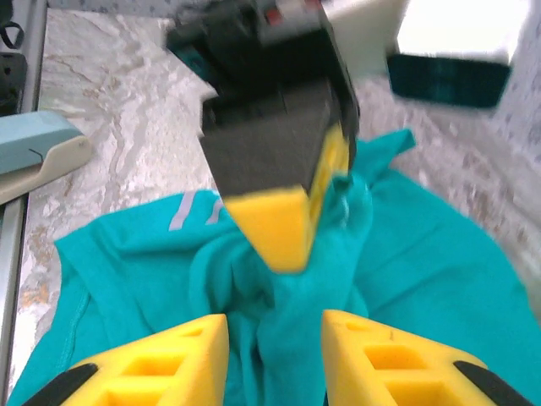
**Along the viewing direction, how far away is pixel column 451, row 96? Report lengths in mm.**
Around 135 mm.

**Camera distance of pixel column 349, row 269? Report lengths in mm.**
Around 140 mm.

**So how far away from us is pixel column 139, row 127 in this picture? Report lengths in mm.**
Around 384 mm.

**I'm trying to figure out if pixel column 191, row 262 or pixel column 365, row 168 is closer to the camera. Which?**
Pixel column 191, row 262.

